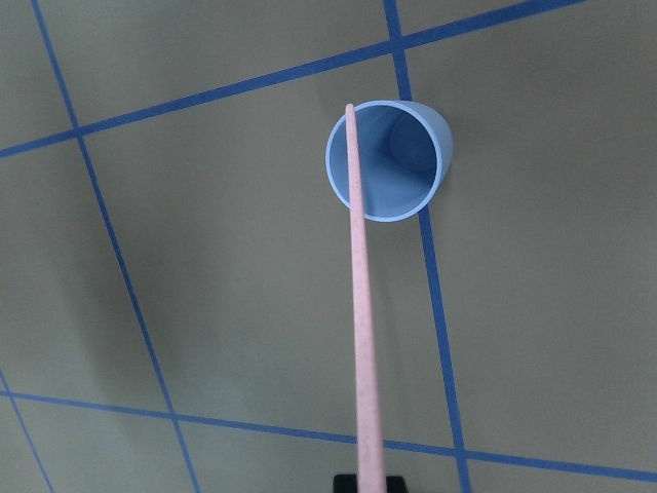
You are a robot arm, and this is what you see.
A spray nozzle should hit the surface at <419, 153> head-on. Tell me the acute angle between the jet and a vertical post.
about 1°

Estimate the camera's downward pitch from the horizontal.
about 58°

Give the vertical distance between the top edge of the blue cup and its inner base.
about 0.103 metres

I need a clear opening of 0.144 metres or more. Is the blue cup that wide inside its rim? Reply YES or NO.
NO

